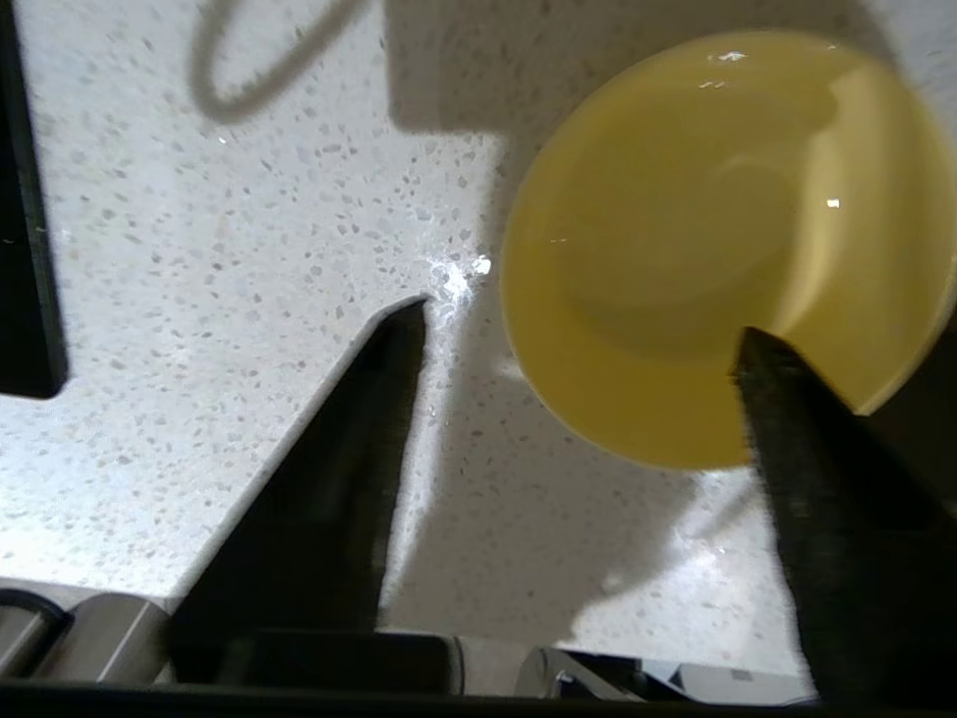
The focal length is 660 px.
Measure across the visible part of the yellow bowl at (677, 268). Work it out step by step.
Actual span ≈ 13.0 cm
Edge pixels: (509, 338), (956, 154)
Span in the image = √((956 − 509)² + (338 − 154)²) = 483 px
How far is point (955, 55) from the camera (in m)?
0.202
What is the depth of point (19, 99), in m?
0.199
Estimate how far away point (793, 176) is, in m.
0.206
